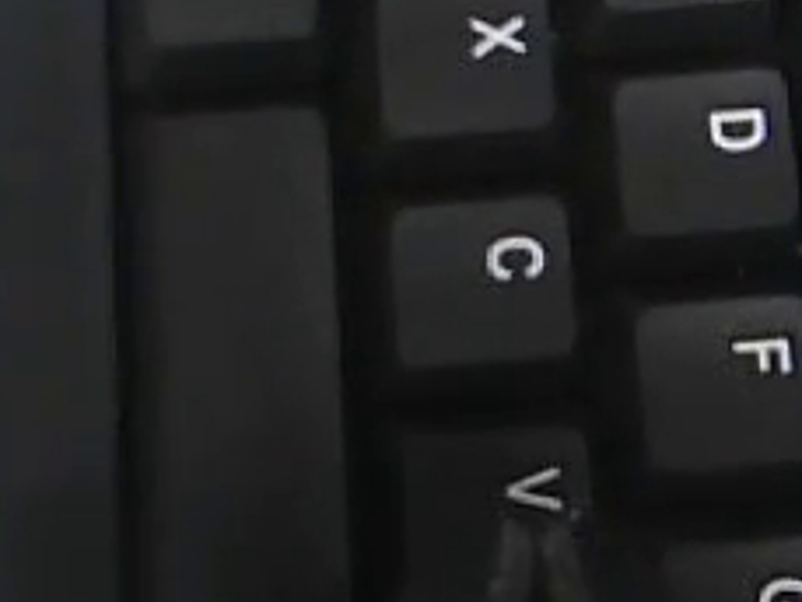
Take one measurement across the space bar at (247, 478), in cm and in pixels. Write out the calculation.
Actual size ≈ 1.7 cm
Opposite edges: (132, 481), (346, 476)
Size in the image = √((346 − 132)² + (481 − 476)²) = 214 px
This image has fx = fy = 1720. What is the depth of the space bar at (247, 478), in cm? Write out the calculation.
Depth = focal length × actual size ÷ size in the image = 1720 × 1.7 ÷ 214 = 13.7 cm
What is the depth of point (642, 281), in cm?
14.0
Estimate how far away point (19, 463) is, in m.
0.139
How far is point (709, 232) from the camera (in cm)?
13.8
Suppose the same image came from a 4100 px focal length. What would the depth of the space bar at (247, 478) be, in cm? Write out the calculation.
Depth = focal length × actual size ÷ size in the image = 4100 × 1.7 ÷ 214 = 32.6 cm
